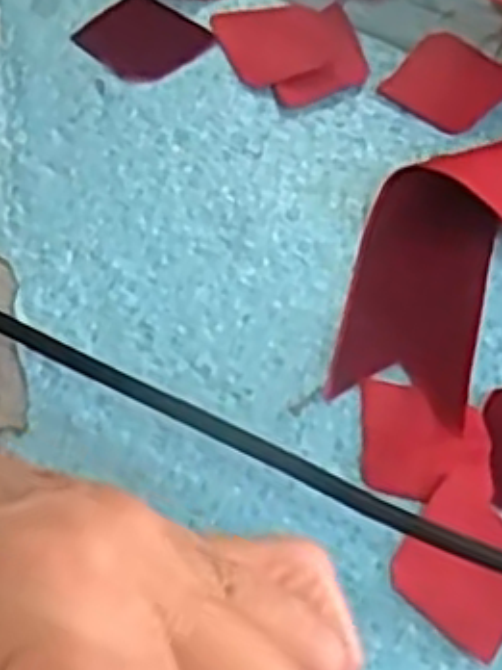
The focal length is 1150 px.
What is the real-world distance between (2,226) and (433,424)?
0.14 meters

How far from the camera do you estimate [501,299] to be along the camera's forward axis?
1.147ft

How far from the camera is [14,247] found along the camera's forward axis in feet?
1.10

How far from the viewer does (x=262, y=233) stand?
1.146 feet

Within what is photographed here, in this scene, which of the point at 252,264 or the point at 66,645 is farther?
the point at 252,264

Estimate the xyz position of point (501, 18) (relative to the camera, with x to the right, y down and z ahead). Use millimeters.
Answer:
(86, -110, 398)

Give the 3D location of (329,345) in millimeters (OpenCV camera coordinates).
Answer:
(22, 3, 333)

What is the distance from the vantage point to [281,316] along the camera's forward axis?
336 millimetres

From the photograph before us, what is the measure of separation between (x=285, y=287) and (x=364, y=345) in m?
0.03

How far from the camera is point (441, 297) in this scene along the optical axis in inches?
13.45

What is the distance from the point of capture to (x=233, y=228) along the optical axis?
34.9 centimetres

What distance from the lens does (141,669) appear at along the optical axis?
178 mm

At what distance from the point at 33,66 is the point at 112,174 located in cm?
4.9

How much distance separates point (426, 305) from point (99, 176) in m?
0.11

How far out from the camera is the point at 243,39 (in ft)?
1.25

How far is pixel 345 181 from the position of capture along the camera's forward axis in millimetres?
360

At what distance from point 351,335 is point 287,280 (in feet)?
0.08

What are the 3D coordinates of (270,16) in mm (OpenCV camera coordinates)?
(7, -109, 386)

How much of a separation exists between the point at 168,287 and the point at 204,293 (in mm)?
11
